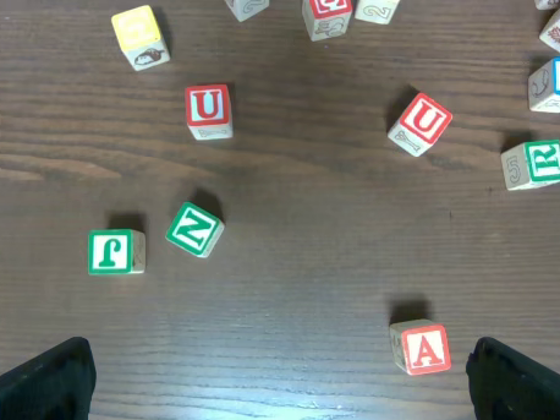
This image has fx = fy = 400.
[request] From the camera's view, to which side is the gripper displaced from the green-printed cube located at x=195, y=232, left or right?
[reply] right
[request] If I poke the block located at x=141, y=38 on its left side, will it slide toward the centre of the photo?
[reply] yes
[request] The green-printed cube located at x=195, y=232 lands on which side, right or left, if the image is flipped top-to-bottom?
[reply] left
